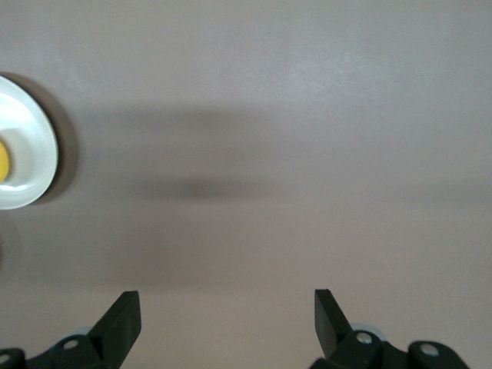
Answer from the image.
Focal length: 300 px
How far ahead of the fingertips is the plate seen at <28, 137>, measured along the gripper's pointing direction, in cm? A rough figure will do.
27 cm

How far must the arm move sideways so the gripper is aligned with the plate seen at <28, 137>, in cm? A rough figure will do.
30 cm to the left

wrist cam says up or down from the tool axis for the plate seen at <28, 137>?
up

